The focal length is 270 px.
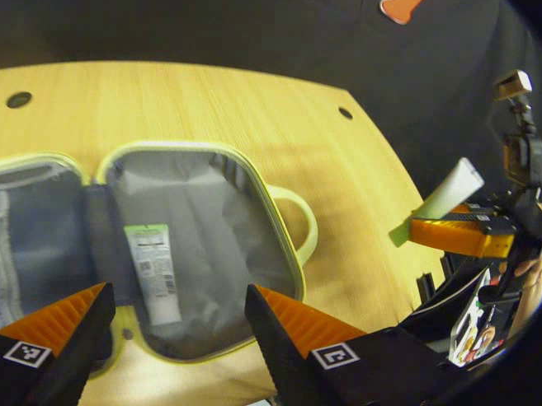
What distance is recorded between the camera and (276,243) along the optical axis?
14.66 inches

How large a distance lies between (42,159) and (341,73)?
832mm

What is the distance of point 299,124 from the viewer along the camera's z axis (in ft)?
2.117

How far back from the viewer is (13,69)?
0.991 feet

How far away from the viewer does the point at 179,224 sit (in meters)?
0.363

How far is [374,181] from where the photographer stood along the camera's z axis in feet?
2.241

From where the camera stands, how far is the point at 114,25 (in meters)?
0.333

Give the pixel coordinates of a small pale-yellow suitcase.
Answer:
(116, 163)

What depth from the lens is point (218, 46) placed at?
1.635 feet

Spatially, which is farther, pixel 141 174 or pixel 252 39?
pixel 252 39

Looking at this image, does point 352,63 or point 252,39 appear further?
point 352,63

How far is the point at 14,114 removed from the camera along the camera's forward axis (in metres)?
0.284

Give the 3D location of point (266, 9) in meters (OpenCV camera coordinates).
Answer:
(0.037, -0.458, 0.426)

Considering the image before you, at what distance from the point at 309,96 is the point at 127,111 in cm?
54.7

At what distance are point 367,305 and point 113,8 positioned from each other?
0.809m

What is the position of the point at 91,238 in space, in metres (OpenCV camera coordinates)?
(-0.184, 0.048, 0.229)

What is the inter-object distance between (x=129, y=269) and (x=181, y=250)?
0.323 ft

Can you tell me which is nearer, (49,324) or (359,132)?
(49,324)
